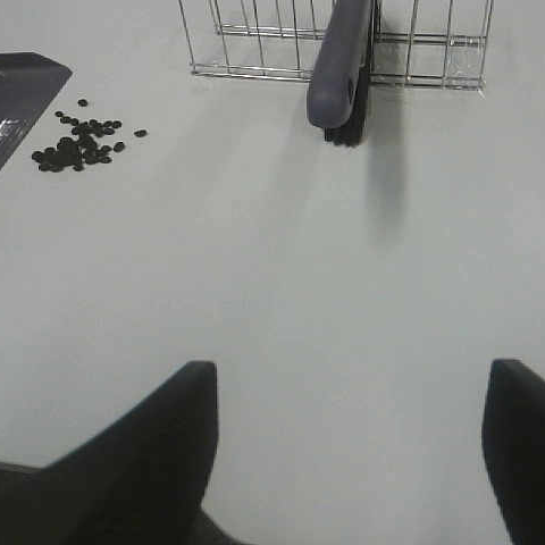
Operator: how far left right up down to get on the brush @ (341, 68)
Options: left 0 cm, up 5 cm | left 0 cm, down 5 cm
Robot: left 0 cm, up 5 cm
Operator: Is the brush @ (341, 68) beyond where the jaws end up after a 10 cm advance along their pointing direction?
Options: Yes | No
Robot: Yes
